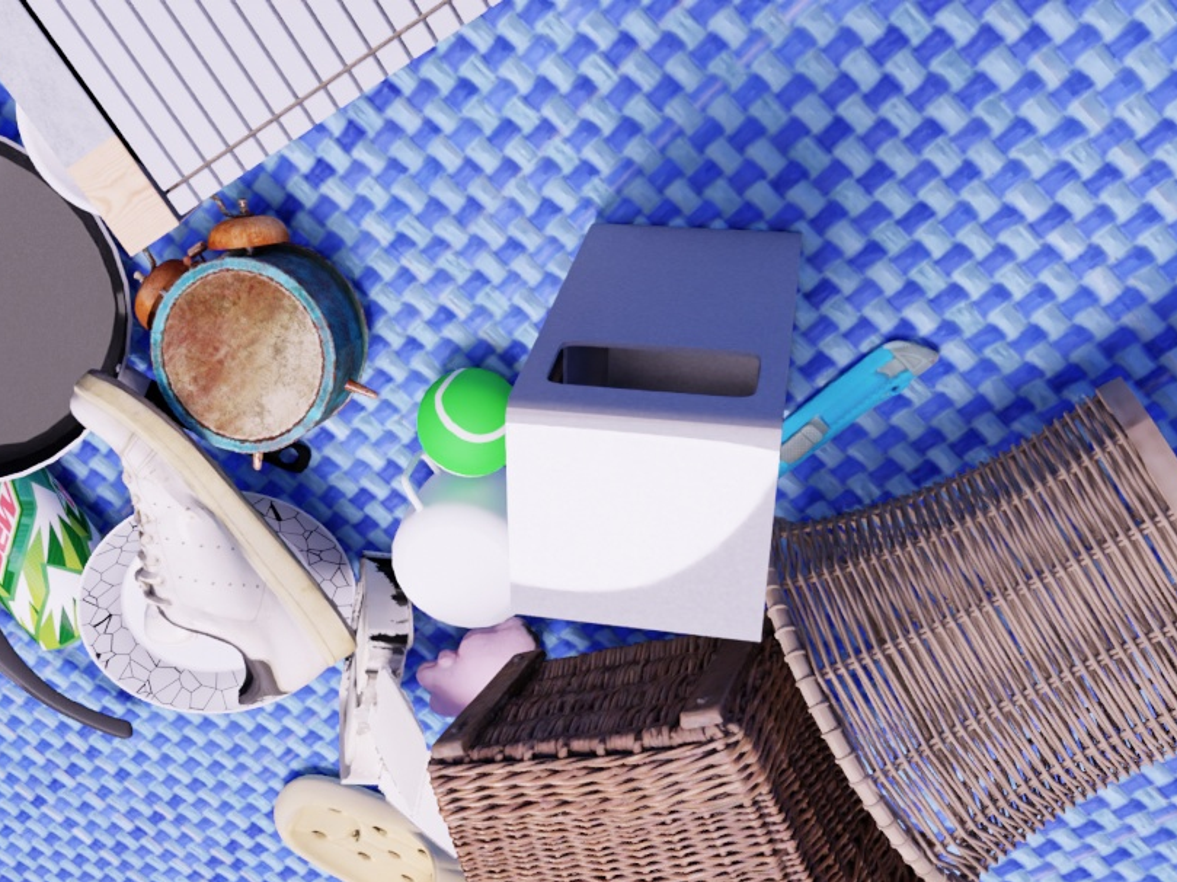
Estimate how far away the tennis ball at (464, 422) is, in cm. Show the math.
Opposite edges: (467, 367), (467, 477)
Physical size across the view ≈ 6.6 cm
Apparent size = 477 - 367 = 110 px
Focal length ≈ 1330 px
Depth = focal length * physical size / apparent size = 1330 * 6.6 / 110 = 79.8 cm
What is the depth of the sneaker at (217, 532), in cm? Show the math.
Opposite edges: (73, 387), (325, 670)
Physical size across the view ≈ 23.4 cm
Apparent size = sqrt((325 - 73)^2 + (670 - 387)^2) = 379 px
Depth = focal length * physical size / apparent size = 1330 * 23.4 / 379 = 82.1 cm
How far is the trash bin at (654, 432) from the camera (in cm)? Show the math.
Opposite edges: (659, 227), (659, 632)
Physical size across the view ≈ 20.4 cm
Apparent size = 632 - 227 = 405 px
Depth = focal length * physical size / apparent size = 1330 * 20.4 / 405 = 67.0 cm
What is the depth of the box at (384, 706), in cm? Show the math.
Opposite edges: (382, 553), (434, 843)
Physical size across the view ≈ 19.4 cm
Apparent size = sqrt((434 - 382)^2 + (843 - 553)^2) = 295 px
Depth = focal length * physical size / apparent size = 1330 * 19.4 / 295 = 87.5 cm
